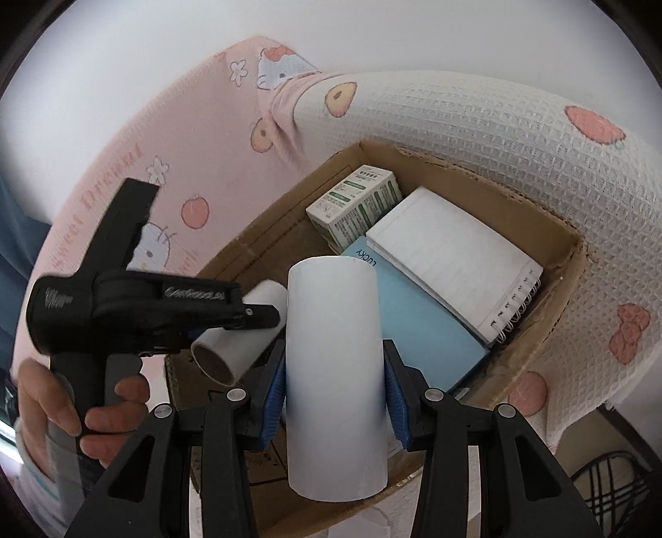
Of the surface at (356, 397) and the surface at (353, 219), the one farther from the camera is the surface at (353, 219).
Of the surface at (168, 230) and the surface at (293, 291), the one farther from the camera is the surface at (168, 230).
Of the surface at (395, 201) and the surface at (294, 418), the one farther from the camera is the surface at (395, 201).
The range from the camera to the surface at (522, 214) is 0.145 metres.
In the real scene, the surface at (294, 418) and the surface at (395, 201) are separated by 0.226 metres, point to point.
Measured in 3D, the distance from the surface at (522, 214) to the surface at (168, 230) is 0.614 metres.
